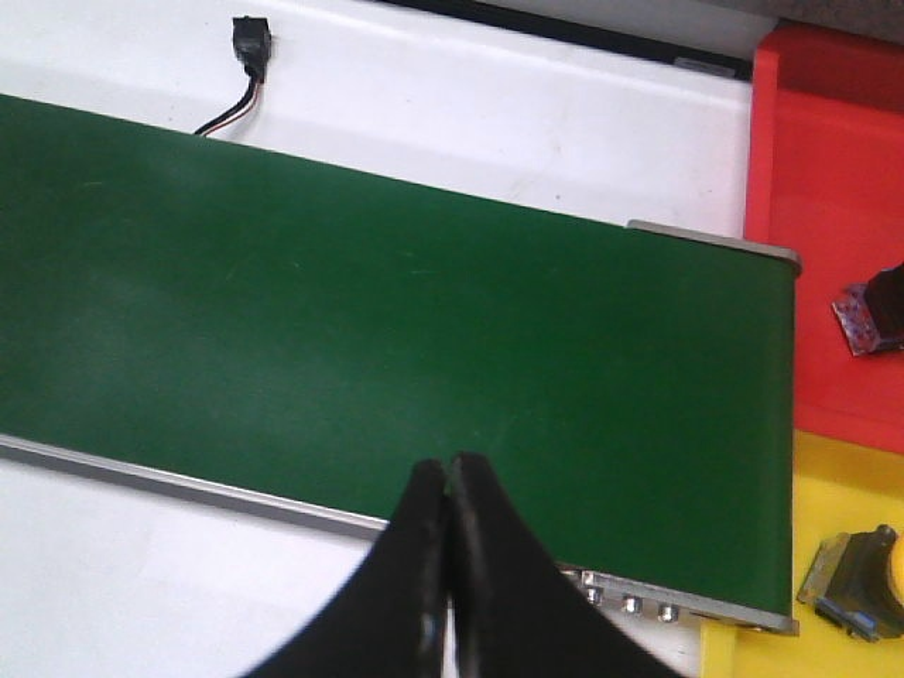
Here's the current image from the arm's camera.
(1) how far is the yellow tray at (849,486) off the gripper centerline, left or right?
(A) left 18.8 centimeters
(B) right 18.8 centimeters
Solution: (B) right 18.8 centimeters
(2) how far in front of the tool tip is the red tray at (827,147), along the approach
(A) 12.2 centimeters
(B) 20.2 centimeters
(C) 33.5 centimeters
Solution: (C) 33.5 centimeters
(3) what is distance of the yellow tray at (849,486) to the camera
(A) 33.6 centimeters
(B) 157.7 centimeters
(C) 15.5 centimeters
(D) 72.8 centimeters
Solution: (A) 33.6 centimeters
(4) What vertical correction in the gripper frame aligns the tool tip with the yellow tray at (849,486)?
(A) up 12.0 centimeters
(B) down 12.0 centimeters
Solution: (B) down 12.0 centimeters
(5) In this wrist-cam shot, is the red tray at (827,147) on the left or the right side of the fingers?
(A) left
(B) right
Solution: (B) right
